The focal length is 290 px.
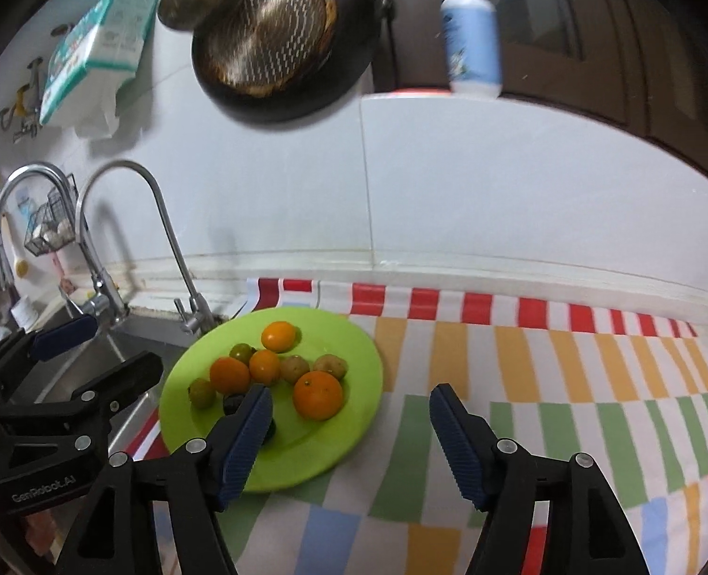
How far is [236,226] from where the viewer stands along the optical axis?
37.9 centimetres

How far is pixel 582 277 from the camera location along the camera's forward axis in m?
0.287

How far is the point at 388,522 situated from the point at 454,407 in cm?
12.5

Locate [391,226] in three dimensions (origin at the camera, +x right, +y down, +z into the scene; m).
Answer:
(0.044, -0.071, 0.331)

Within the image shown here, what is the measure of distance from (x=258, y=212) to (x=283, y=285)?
104 millimetres

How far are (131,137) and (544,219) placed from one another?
605mm

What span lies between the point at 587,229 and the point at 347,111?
12.14 inches

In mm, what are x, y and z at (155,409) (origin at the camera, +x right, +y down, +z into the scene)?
(-221, 130, 245)

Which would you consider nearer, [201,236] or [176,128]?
[176,128]

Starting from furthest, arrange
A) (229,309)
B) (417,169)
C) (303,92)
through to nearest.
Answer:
(229,309), (417,169), (303,92)

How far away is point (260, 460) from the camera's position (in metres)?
0.184

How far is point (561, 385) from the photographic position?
217 mm

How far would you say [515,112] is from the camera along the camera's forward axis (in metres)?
0.224

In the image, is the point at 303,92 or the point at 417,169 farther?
the point at 417,169

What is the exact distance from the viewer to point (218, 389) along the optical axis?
0.229 meters

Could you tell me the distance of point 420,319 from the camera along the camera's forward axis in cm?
32.7

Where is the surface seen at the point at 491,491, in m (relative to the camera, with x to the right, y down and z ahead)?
(0.036, 0.052, 0.055)

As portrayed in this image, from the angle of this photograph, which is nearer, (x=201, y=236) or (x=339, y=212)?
(x=339, y=212)

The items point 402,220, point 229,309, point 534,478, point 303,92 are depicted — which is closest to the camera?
point 534,478

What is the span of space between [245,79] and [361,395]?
32.8cm

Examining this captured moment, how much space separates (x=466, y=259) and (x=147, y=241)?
1.752ft

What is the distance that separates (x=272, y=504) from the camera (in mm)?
158

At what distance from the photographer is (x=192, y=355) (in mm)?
279
